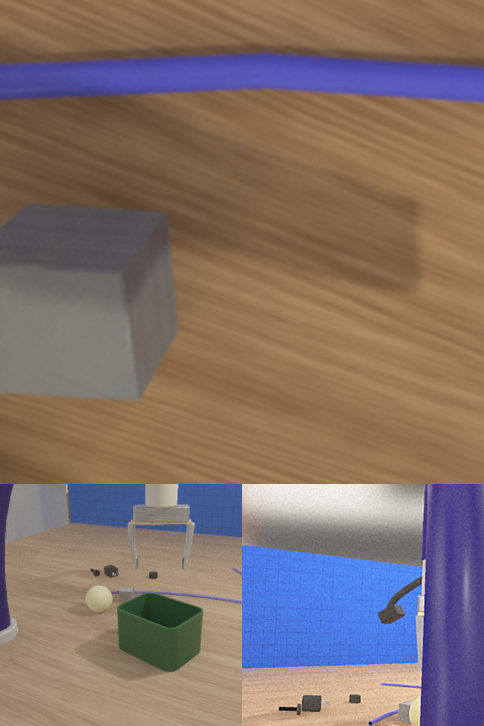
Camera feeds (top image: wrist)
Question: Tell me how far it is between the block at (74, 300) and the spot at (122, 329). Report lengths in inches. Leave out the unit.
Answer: 0.4

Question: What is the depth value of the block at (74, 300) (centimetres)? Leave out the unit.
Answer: 16.7

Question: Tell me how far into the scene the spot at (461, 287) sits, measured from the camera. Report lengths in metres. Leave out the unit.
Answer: 0.180

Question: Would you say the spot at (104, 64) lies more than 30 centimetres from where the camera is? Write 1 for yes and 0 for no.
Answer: 0

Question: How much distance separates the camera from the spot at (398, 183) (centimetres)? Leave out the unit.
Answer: 17.3

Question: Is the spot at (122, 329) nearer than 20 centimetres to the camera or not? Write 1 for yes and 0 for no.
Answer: 1

